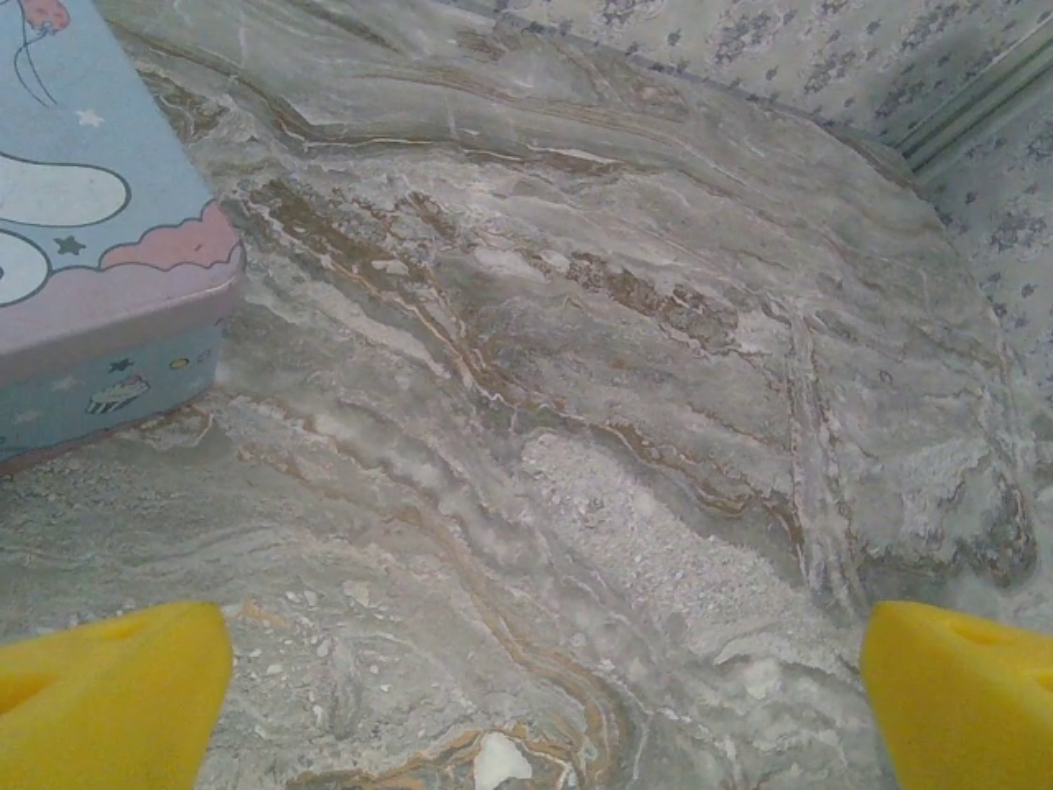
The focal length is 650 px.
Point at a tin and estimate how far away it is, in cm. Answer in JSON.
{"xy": [91, 247], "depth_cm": 15.6}
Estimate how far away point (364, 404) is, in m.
0.26
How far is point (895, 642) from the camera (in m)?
0.09
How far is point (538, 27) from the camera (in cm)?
44.4
